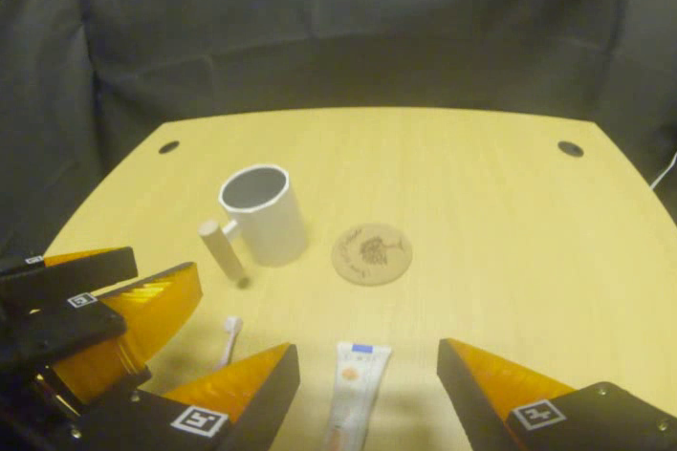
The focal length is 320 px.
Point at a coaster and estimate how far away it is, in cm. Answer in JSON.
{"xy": [371, 250], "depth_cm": 35.2}
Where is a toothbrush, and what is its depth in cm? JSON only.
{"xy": [231, 320], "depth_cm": 28.9}
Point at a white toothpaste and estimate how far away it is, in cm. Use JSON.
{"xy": [359, 358], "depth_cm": 25.4}
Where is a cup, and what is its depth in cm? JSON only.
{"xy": [256, 196], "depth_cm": 33.2}
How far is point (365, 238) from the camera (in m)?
0.365
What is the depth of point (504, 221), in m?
0.370
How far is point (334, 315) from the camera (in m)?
0.296
